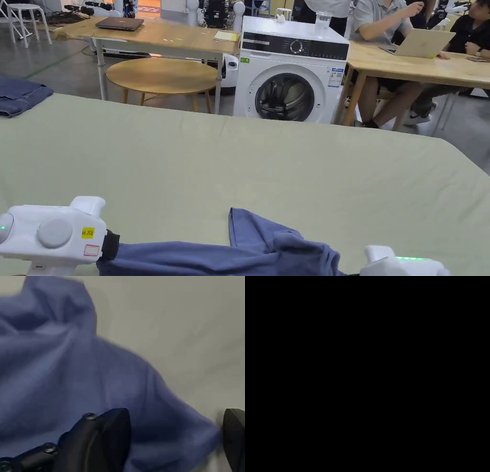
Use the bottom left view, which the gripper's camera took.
(1) In three-dimensional space, how far apart are the spot at pixel (118, 386) and the spot at pixel (47, 404)? Give it in mm.
Solution: 67 mm.
(2) I want to know how far the spot at pixel (166, 311) is from the camera. Give it in mm.
Solution: 149 mm.
(3) Checking: how far is the spot at pixel (118, 386) from my camera right now? Give it in mm.
Solution: 127 mm.
(4) Depth reading at the spot at pixel (47, 404)? Give it in mm.
Solution: 137 mm.
(5) How much is the distance from the spot at pixel (212, 315) to the spot at pixel (166, 311)? Give it in mm.
Solution: 47 mm.
(6) Estimate the camera's range to the spot at pixel (112, 363). Give it in mm.
Solution: 135 mm.
(7) How far does the camera sit from the spot at pixel (212, 315)? Give it in mm.
Solution: 133 mm.
(8) At what distance from the camera does the spot at pixel (102, 343) appear? Give it in mm.
Solution: 145 mm.
